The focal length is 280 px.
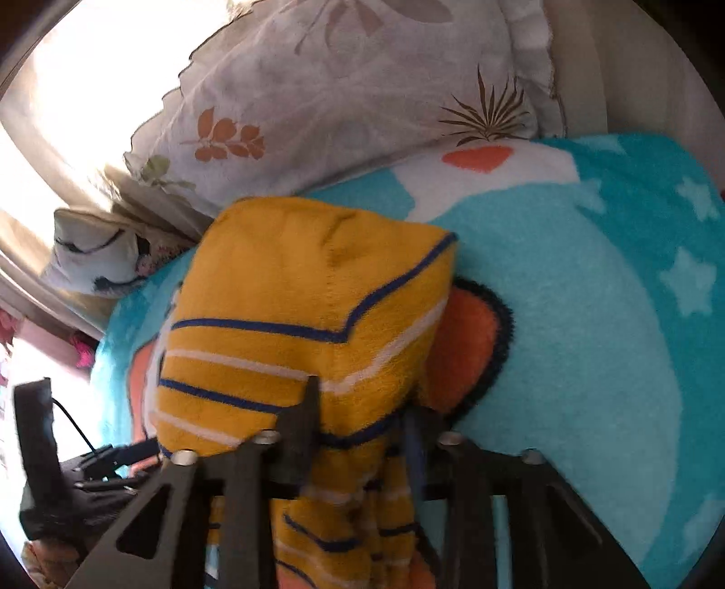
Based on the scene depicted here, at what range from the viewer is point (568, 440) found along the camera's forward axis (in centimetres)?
9.4

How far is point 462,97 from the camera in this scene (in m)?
0.16

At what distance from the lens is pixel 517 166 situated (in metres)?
0.17

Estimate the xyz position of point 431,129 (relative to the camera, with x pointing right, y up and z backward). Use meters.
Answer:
(0.060, 0.151, -0.192)

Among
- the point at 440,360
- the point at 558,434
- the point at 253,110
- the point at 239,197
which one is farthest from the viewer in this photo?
the point at 239,197

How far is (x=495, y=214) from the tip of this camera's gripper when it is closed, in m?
0.14

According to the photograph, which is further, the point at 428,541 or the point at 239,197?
the point at 239,197

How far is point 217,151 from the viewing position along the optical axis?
21.1 centimetres

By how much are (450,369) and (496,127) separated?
0.684ft

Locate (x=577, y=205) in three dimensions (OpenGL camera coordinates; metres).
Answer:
(0.144, 0.069, -0.132)

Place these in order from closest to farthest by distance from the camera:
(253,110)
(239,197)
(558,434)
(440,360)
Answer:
(558,434) → (440,360) → (253,110) → (239,197)

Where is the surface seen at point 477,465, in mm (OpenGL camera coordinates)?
(33, -43, -64)

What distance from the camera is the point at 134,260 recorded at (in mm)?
373

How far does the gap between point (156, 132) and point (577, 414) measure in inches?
16.61

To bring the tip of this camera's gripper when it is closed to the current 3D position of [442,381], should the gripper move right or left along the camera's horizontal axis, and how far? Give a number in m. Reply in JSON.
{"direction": "right", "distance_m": 0.042}

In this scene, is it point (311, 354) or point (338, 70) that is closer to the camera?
point (311, 354)

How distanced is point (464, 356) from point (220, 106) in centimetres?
26.5

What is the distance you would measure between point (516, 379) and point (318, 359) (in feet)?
0.32

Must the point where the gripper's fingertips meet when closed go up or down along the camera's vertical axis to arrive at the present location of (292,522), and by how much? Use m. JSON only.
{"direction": "down", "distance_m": 0.053}

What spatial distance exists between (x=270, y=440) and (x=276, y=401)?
0.04 m

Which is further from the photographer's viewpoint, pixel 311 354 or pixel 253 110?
pixel 253 110

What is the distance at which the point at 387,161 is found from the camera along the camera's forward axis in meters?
0.23

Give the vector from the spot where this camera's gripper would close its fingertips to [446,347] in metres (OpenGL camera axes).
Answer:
(0.045, 0.017, -0.015)

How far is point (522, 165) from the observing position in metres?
0.16

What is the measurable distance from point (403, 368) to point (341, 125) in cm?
19.6

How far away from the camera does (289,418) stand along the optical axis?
90 millimetres

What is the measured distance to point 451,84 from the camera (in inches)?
5.85
